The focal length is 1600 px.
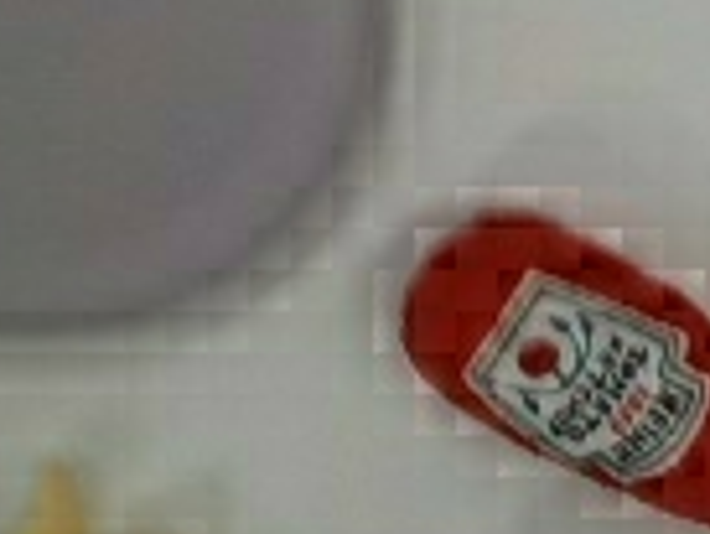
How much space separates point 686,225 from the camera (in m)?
0.540

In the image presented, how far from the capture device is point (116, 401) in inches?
22.18

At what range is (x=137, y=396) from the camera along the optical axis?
0.562 metres

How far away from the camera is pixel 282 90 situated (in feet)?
1.698

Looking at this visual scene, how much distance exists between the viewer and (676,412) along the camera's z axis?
488 mm

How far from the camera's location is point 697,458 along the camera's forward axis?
19.16 inches
